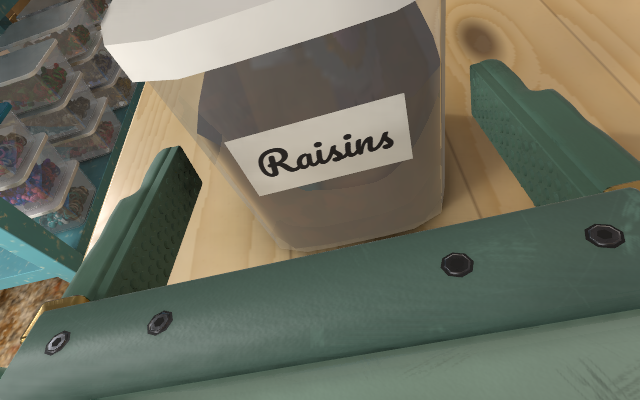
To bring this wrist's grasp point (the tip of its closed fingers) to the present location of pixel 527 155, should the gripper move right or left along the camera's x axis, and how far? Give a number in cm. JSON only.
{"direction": "right", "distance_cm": 5.4}

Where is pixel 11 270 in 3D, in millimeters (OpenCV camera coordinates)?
(-916, 209, 1152)

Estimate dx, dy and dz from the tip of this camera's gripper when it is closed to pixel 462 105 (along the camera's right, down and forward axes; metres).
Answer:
(0.081, -0.027, 0.074)

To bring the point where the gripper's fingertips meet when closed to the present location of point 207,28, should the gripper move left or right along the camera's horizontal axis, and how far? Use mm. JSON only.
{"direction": "left", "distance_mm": 29}

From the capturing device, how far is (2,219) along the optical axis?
92.3cm

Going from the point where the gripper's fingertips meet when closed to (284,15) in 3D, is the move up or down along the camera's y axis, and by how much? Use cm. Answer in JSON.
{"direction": "up", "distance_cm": 1.8}

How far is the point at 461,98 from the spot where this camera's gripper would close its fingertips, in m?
0.12

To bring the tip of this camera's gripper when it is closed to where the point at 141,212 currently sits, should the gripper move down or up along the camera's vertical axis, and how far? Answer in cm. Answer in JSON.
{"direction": "down", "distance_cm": 3.1}

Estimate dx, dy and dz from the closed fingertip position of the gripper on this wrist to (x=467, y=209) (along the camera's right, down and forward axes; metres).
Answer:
(0.069, 0.032, 0.033)

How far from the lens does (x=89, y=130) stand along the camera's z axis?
1.28 meters

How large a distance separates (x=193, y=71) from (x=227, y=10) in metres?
0.02

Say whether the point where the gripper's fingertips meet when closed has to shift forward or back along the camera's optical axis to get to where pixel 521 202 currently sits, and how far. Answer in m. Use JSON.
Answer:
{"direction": "forward", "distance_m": 0.028}

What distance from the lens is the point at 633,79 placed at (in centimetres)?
20.2

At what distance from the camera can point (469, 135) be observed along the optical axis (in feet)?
0.69

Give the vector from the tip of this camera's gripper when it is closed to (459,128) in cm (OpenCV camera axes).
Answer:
(7.6, -1.2, 6.5)

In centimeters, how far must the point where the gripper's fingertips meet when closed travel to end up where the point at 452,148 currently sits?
9.1

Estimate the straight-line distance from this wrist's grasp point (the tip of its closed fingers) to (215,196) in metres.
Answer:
0.11

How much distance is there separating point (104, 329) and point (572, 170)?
99mm

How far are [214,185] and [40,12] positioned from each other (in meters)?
1.70

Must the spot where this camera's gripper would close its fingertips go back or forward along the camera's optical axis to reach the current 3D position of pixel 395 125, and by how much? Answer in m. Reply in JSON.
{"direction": "back", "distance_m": 0.022}
